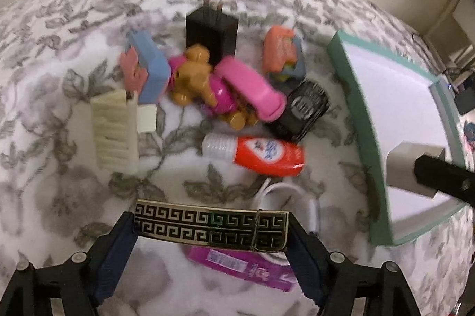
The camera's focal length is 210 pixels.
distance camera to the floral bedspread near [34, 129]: 0.16 meters
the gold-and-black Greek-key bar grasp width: 0.02 meters
